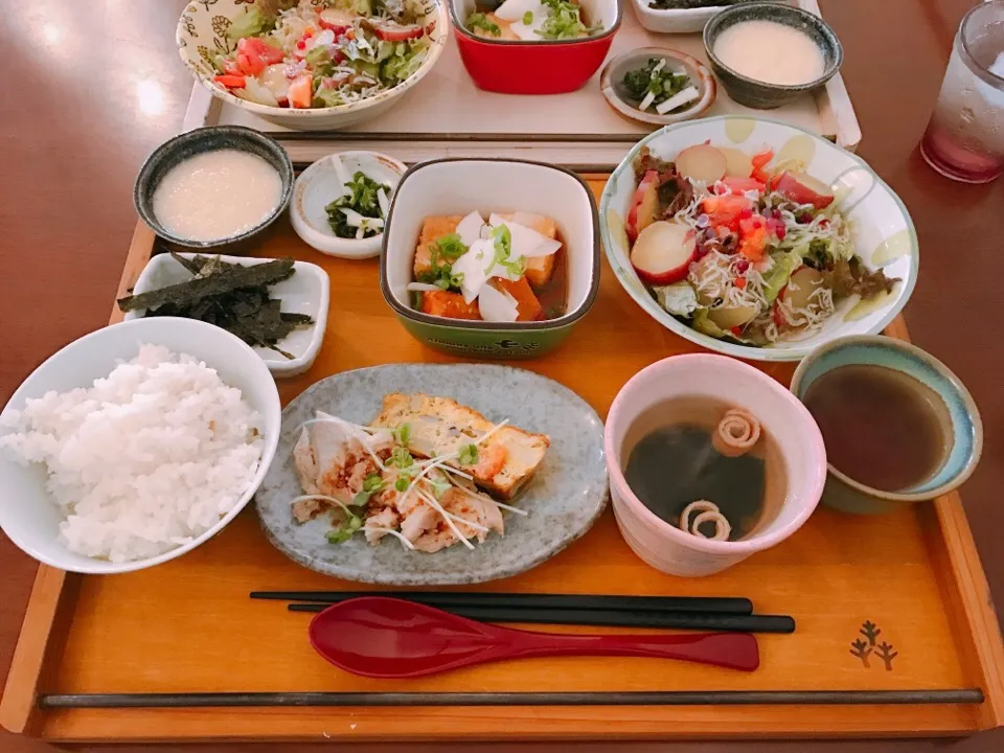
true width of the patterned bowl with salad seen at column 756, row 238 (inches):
7.0
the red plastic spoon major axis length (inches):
7.7
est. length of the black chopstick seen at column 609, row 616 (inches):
8.9
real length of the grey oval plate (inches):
6.5
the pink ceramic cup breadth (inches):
3.8
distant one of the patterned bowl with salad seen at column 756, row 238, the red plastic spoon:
patterned bowl with salad
